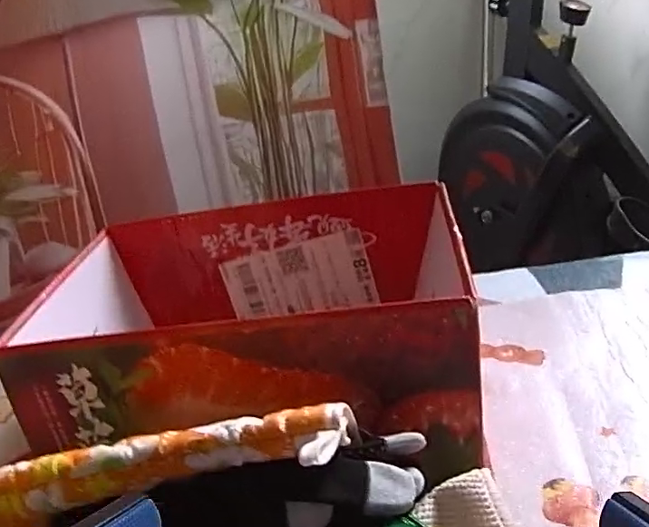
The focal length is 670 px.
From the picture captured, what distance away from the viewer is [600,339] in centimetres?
53.3

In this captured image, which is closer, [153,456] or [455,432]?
[153,456]

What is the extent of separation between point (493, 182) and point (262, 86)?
543 millimetres

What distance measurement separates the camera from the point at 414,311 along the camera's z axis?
14.31 inches

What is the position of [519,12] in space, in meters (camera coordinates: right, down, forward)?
(0.338, -0.456, 1.122)

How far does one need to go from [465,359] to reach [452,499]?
0.259 feet

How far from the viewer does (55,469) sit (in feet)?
0.95

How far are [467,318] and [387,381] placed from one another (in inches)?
2.32

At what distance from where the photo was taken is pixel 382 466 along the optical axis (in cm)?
32.4

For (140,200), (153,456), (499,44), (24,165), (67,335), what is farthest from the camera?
(499,44)

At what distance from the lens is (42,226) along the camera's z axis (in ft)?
3.06

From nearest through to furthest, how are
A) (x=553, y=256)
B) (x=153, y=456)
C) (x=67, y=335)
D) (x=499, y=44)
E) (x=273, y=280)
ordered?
(x=153, y=456) → (x=67, y=335) → (x=273, y=280) → (x=553, y=256) → (x=499, y=44)

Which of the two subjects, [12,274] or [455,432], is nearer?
[455,432]

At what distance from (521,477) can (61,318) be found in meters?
0.35

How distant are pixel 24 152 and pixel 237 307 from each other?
19.02 inches

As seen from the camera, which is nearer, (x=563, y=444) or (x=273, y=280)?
(x=563, y=444)

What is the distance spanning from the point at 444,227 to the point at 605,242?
2.524ft

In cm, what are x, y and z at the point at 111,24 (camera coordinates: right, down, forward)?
(-30.4, -34.1, 88.8)

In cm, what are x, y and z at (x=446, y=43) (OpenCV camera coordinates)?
(27.5, -52.0, 151.4)

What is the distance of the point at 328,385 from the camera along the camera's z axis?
1.267ft

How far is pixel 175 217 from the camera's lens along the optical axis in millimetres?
596

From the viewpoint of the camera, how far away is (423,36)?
148.2cm

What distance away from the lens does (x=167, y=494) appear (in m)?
0.32
